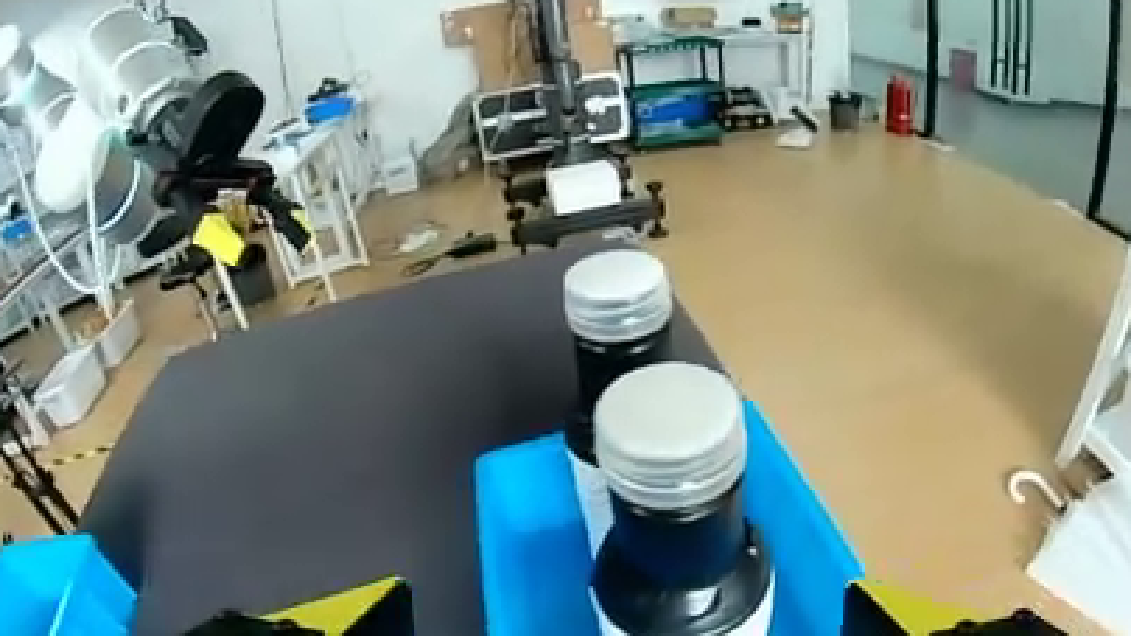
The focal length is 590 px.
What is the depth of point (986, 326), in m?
1.84
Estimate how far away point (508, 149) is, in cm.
330.9
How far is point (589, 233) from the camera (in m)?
2.55
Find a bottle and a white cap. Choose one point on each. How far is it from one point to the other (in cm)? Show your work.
Bottle: at (681, 575), depth ≈ 16.8 cm
White cap: at (670, 430), depth ≈ 14.6 cm
Gap across the image ≈ 4.5 cm
Depth gap = 16.8 − 14.6 = 2.2 cm
Total distance = √(gap across the image² + depth gap²) = √(4.5² + 2.2²) = 5.0 cm
